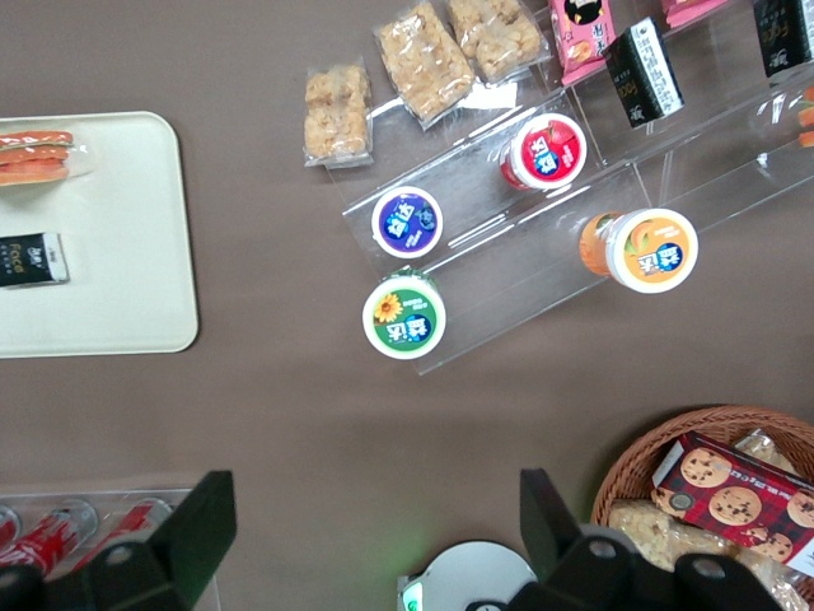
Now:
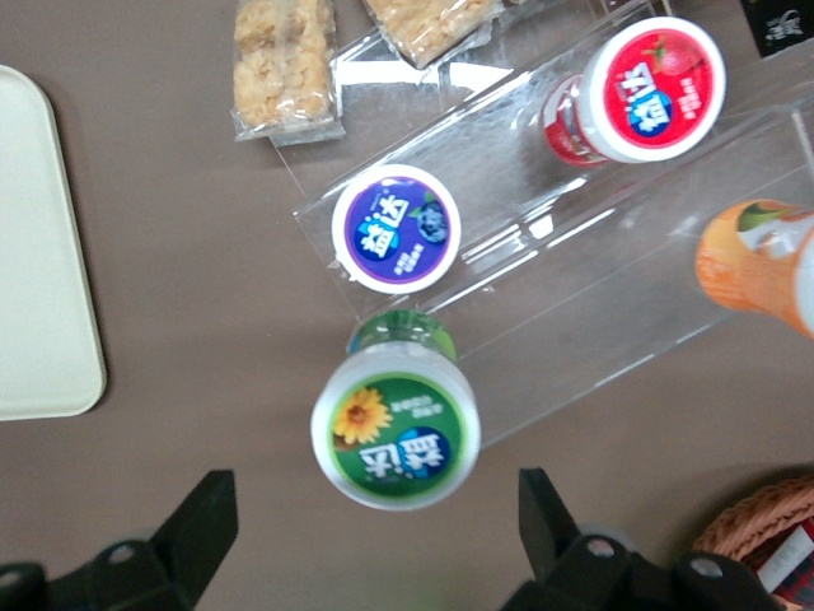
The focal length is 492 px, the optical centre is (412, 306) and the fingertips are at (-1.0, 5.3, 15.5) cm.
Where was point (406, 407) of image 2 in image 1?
[409, 304]
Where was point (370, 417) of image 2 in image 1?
[392, 308]
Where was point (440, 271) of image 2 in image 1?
[431, 246]
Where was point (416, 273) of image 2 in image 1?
[417, 246]
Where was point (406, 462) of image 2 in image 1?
[408, 333]
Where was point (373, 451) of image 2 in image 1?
[393, 326]
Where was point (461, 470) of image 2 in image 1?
[435, 337]
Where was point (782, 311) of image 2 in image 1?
[608, 270]
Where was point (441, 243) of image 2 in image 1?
[432, 230]
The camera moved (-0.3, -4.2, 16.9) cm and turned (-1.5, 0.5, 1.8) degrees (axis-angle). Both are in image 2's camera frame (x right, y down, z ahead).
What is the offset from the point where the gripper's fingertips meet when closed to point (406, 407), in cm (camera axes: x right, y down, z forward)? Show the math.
Same point in image 1: (409, 304)
Lens distortion: small
Without the rotation = (409, 304) rotated by (1.5, -0.5, -1.8) degrees = (404, 291)
Disparity in y = 291 − 407 = -116 px
Pixels from centre = 291 − 306 = -15 px
Depth = (focal length × move down − pixels from centre × move ahead) ÷ disparity = (492 × (-4.2) − (-15) × 16.9) ÷ (-116) = (-2066.4 − (-253.5)) ÷ (-116) = -1812.9 ÷ (-116) = 15.6 cm
Right of the camera = (x − centre x) × depth ÷ focal length = (406 − 412) × 15.6 ÷ 492 = -0.2 cm
Down from the camera = (y − centre y) × depth ÷ focal length = (407 − 306) × 15.6 ÷ 492 = 3.2 cm
Offset = (right, down, depth) − fingertips = (-0.2, 3.2, 15.6) − (-1.0, 5.3, 15.5) = (0.8, -2.1, 0.1) cm
Between the fingers? no
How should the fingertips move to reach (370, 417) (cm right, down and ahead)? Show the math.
Same point in image 1: (392, 308)
Lens distortion: small
Without the rotation = (392, 308) rotated by (1.5, -0.5, -1.8) degrees = (388, 296)
Disparity in y = 296 − 417 = -121 px
Pixels from centre = 296 − 306 = -10 px
Depth = (focal length × move down − pixels from centre × move ahead) ÷ disparity = (492 × (-4.2) − (-10) × 16.9) ÷ (-121) = (-2066.4 − (-169)) ÷ (-121) = -1897.4 ÷ (-121) = 15.7 cm
Right of the camera = (x − centre x) × depth ÷ focal length = (370 − 412) × 15.7 ÷ 492 = -1.3 cm
Down from the camera = (y − centre y) × depth ÷ focal length = (417 − 306) × 15.7 ÷ 492 = 3.5 cm
Offset = (right, down, depth) − fingertips = (-1.3, 3.5, 15.7) − (-1.0, 5.3, 15.5) = (-0.3, -1.8, 0.2) cm
Between the fingers? maybe
